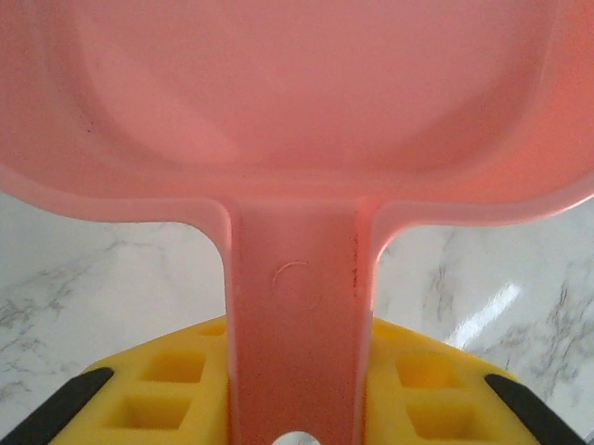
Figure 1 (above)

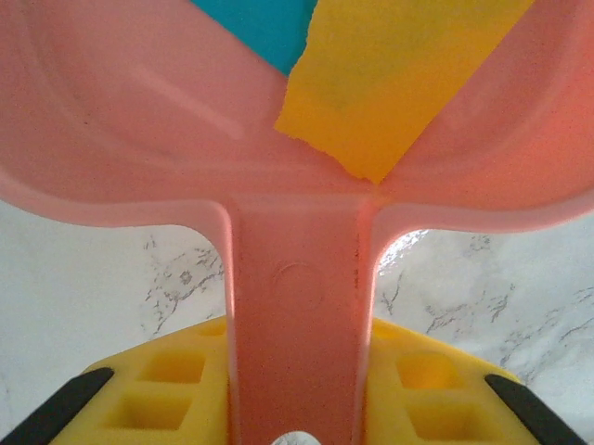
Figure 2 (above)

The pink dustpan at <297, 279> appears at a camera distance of 7 centimetres.
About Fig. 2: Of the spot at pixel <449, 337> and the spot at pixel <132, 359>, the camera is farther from the spot at pixel <449, 337>.
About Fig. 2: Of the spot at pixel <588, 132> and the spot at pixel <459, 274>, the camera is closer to the spot at pixel <588, 132>.
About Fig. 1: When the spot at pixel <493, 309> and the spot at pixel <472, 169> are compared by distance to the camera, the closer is the spot at pixel <472, 169>.
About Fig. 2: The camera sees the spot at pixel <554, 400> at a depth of 15 centimetres.
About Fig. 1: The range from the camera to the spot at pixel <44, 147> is 7 centimetres.
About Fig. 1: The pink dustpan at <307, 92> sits 9 centimetres from the camera.
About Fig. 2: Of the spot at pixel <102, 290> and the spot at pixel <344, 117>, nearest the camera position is the spot at pixel <344, 117>.
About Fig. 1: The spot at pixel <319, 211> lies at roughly 6 centimetres from the camera.
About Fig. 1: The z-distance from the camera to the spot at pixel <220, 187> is 8 centimetres.
